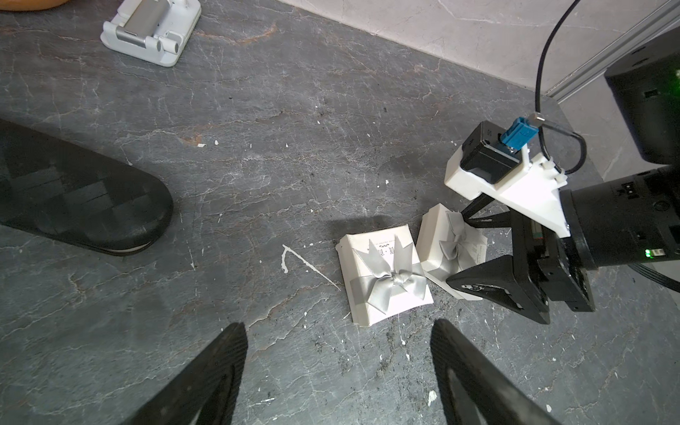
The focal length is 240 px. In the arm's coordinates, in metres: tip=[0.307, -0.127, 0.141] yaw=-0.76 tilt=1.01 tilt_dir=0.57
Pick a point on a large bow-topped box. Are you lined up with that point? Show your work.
Large bow-topped box: at (383, 275)
Spot straight below the gripper: (285, 339)
Error right in the image ≈ 0.075 m
Error up in the image ≈ 0.047 m
Image right, in the arm's axes = (cos(yaw), sin(yaw)) = (cos(-0.76), sin(-0.76)) = (0.725, -0.689)
Image up, in the arm's axes = (-sin(yaw), cos(yaw)) = (0.689, 0.725)
Move = error right × image right + error up × image up = 0.075 × (0.725, -0.689) + 0.047 × (0.689, 0.725) = (0.087, -0.018) m
Goal = tip + move = (0.307, -0.127) + (0.087, -0.018) = (0.394, -0.145) m
Distance to move = √(0.087² + (-0.018)²) = 0.089 m
Lined up (within 0.02 m)? 0.089 ≥ 0.02, so no
